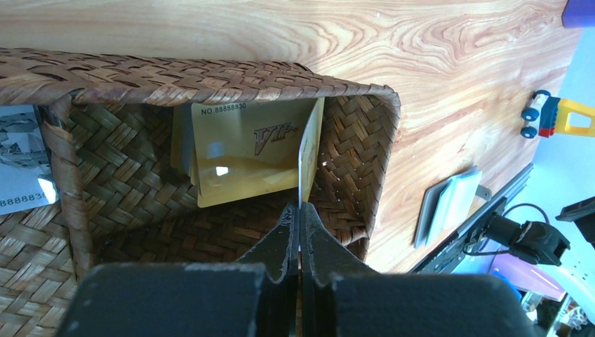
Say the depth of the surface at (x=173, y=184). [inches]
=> Close to 7.1 in.
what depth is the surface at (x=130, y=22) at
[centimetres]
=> Close to 13.9 cm.
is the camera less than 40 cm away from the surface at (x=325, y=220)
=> yes
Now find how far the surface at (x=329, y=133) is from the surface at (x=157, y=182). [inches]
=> Estimated: 4.4 in.
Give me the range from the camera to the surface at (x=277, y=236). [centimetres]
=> Estimated at 9.7 cm.
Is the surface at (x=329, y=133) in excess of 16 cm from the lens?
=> yes
